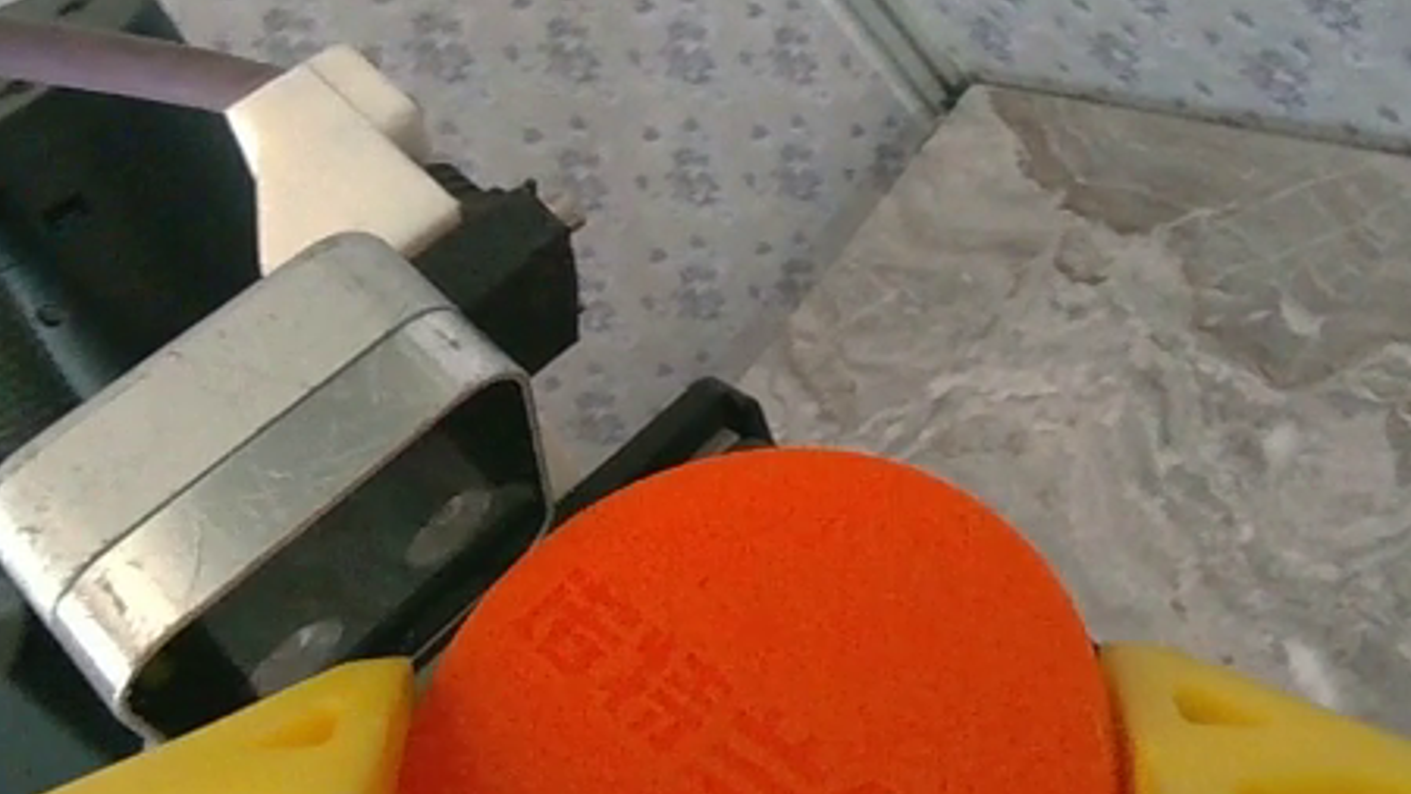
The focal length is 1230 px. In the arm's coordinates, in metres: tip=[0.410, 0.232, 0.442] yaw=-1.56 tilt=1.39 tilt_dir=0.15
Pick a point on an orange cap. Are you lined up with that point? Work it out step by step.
Orange cap: at (766, 748)
Going straight down, the gripper lands at: (751, 729)
Gap right in the image ~ 0.008 m
Gap up in the image ~ -0.009 m
Image right, in the arm's axes = (cos(yaw), sin(yaw)) = (cos(-1.56), sin(-1.56)) = (0.011, -1.000)
Image up, in the arm's axes = (-sin(yaw), cos(yaw)) = (1.000, 0.011)
Move = gap right * image right + gap up * image up = 0.008 * (0.011, -1.000) + (-0.009) * (1.000, 0.011) = (-0.009, -0.008) m
Target = tip + move = (0.410, 0.232) + (-0.009, -0.008) = (0.401, 0.224) m
Distance to move = sqrt((-0.009)**2 + (-0.008)**2) = 0.012 m
Lined up (within 0.02 m)? 0.012 < 0.02, so yes
